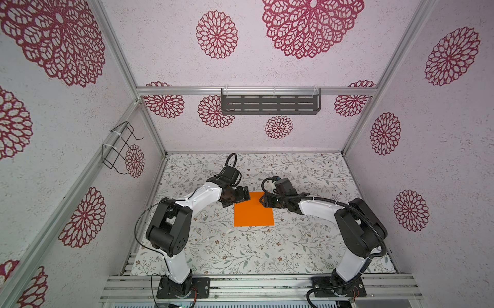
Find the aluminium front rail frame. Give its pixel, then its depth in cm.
(119, 288), 76.8 cm
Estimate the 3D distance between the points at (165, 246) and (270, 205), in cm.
48.9
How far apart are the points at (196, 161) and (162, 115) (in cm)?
32.5
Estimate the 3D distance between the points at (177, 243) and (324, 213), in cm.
42.8
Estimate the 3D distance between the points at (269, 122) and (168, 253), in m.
0.87
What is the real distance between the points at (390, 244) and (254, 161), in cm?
80.8
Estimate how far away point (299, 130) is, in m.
1.17
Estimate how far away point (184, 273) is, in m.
0.63
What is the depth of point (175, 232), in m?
0.48
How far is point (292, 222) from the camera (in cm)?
94.1
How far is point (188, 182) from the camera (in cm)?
109.8
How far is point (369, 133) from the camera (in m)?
1.05
